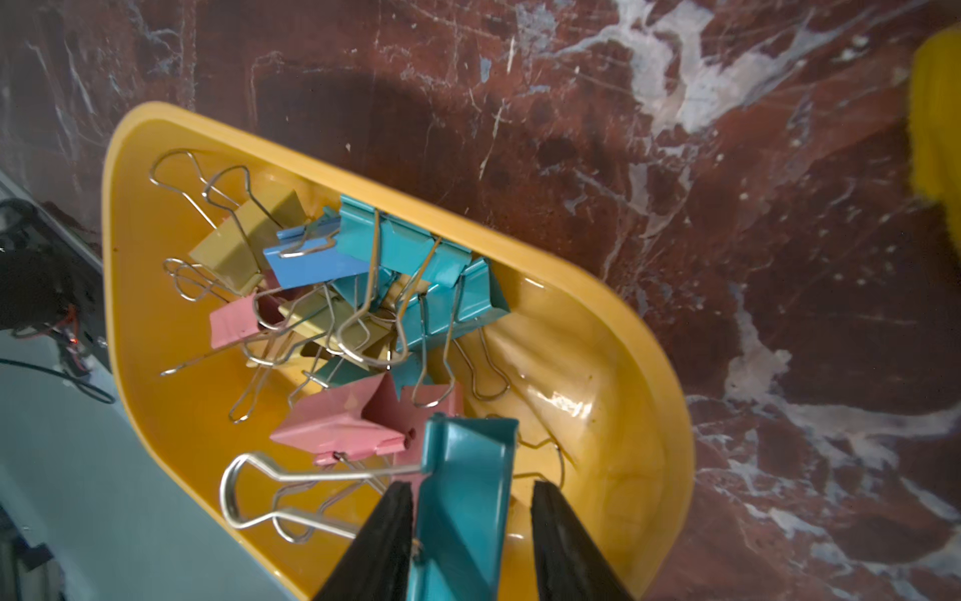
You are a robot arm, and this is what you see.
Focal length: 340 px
Measured from the fingertips in the gripper frame, the yellow tray near x=145, y=291 lies 0.167 m to the left, 0.015 m up and 0.093 m forward.
Measured at the fingertips, my distance to the teal clip near x=467, y=520 is 0.011 m.
